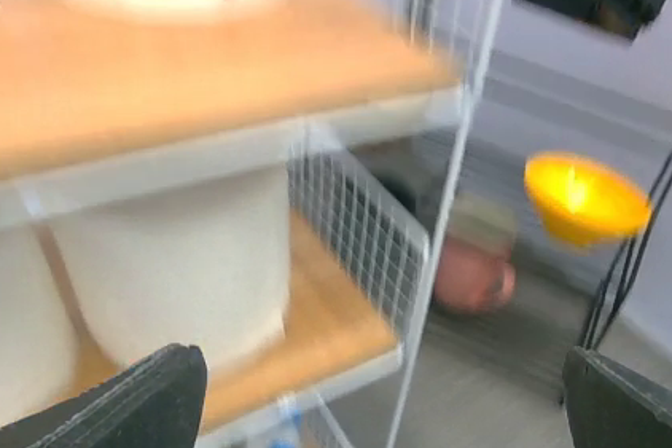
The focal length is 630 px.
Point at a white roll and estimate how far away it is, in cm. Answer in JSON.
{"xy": [182, 265], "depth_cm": 24.4}
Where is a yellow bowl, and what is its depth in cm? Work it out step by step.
Location: (585, 203)
Edge pixels: (525, 175), (639, 232)
Apparent size = sqrt((639 - 525)^2 + (232 - 175)^2) = 127 px
Real size: about 11.8 cm
Depth = focal length * real size / apparent size = 630 * 11.8 / 127 = 58.5 cm
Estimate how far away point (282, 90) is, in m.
0.21
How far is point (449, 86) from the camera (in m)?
0.23
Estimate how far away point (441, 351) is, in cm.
67.7
